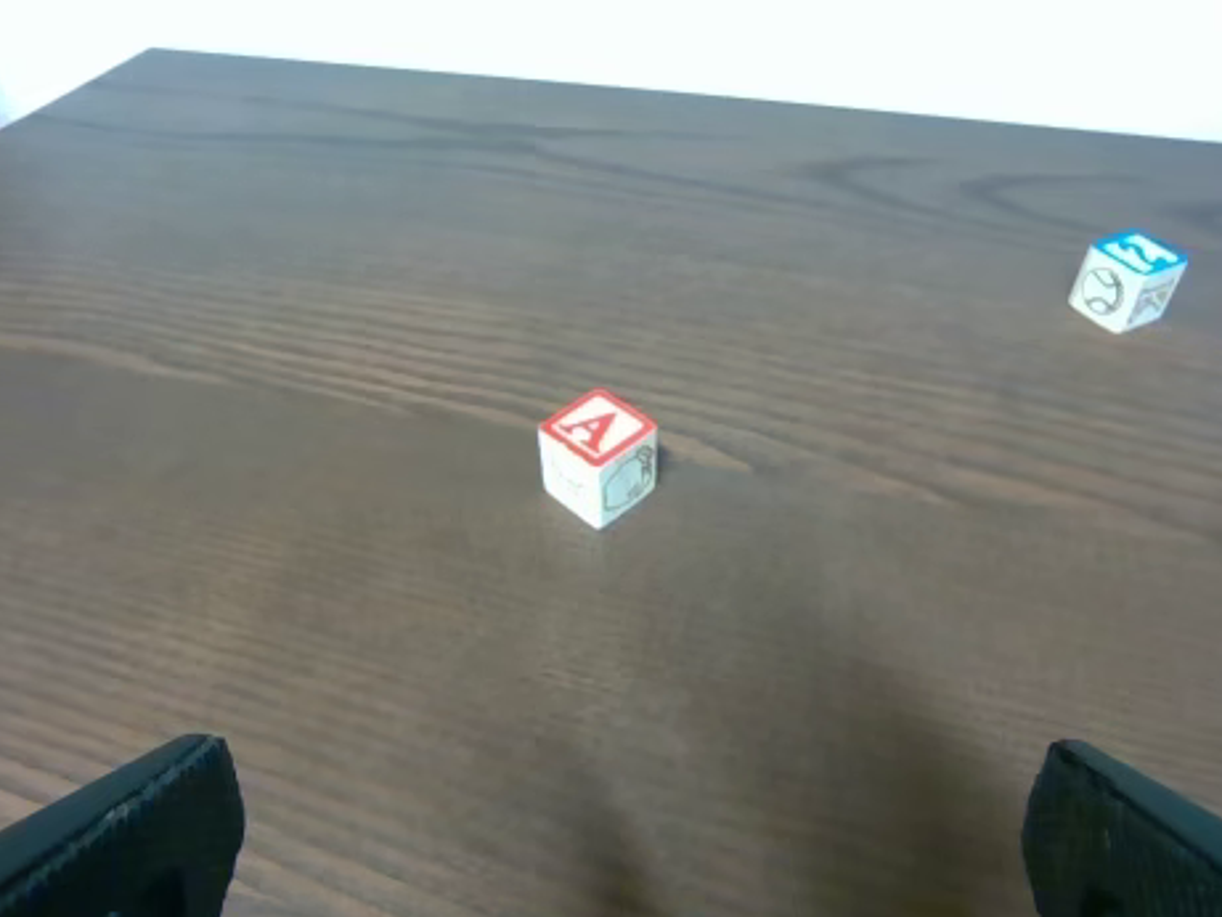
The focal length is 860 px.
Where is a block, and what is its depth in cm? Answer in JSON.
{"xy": [600, 433], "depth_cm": 28.8}
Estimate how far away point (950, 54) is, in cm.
53.3
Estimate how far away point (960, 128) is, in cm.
52.7
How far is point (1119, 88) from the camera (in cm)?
52.3
